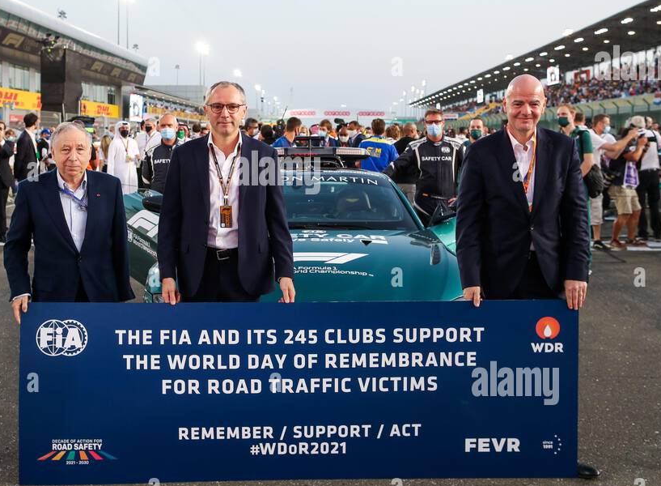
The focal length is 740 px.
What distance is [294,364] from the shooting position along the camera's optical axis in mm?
3549

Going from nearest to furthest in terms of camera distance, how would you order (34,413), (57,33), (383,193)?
(34,413) < (383,193) < (57,33)

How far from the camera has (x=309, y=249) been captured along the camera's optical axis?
5029 millimetres

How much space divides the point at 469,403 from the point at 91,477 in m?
1.83

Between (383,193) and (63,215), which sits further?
(383,193)

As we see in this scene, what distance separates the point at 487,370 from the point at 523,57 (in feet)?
199

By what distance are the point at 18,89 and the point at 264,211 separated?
181ft

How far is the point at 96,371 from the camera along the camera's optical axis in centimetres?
345

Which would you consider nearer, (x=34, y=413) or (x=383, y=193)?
(x=34, y=413)

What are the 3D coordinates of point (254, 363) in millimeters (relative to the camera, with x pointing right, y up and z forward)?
(-362, -568, 3527)

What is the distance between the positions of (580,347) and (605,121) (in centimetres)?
577

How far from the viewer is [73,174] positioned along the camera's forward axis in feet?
12.6

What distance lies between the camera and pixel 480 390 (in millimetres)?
3637

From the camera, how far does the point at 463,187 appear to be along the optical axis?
3.92m

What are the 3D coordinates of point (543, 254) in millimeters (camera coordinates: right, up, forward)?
(1075, -57, 3862)

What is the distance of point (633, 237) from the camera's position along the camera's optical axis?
1243cm

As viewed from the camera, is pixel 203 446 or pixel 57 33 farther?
pixel 57 33

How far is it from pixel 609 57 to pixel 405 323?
2297 inches

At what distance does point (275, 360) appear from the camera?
3.54 m

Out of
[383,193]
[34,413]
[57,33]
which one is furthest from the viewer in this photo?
[57,33]

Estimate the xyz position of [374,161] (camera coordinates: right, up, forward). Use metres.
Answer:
(0.67, 1.24, 11.31)

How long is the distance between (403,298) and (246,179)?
1371 millimetres

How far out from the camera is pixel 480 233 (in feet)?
13.1
